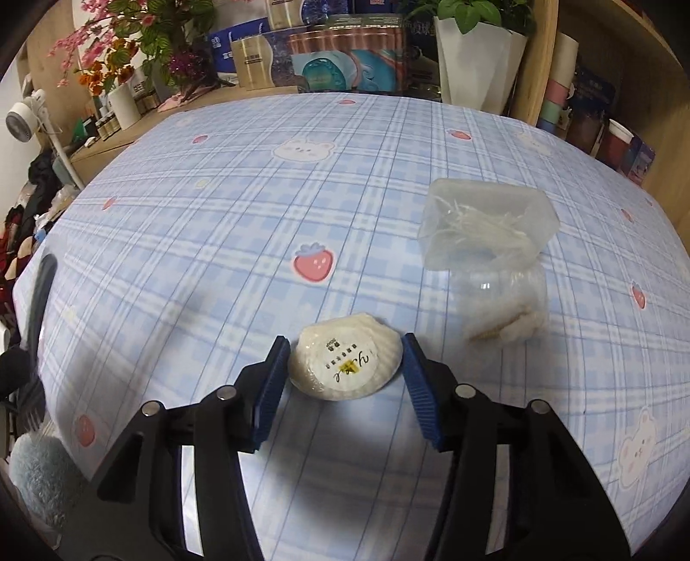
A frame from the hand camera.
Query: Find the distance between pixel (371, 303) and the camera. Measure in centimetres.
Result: 14.4 cm
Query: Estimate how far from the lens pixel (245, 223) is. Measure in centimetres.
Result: 18.8 cm
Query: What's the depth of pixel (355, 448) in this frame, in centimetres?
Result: 10.1 cm
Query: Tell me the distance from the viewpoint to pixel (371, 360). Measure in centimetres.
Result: 11.1 cm
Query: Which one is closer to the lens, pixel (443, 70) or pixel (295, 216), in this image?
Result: pixel (295, 216)
